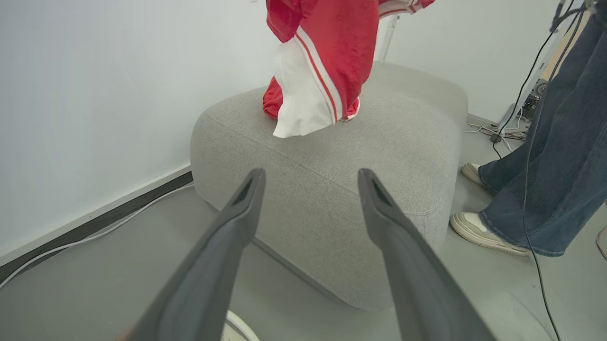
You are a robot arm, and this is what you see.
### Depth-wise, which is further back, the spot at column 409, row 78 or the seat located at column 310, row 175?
The spot at column 409, row 78.

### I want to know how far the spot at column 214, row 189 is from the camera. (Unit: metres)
About 0.502 m.

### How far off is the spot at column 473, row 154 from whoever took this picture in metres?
About 1.169 m.

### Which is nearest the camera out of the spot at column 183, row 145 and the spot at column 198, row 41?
The spot at column 198, row 41.

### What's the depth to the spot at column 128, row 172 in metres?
About 0.557 m.

